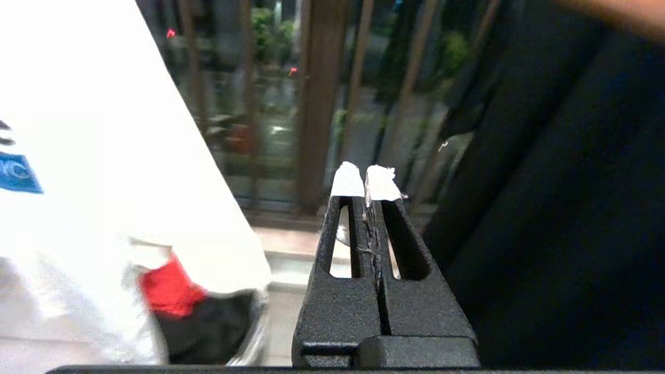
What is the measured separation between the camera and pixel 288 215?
4.036 ft

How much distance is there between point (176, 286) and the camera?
31.83 inches

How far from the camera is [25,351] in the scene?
1029 millimetres

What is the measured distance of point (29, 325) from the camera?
1.078 metres

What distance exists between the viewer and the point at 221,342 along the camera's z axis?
2.564ft
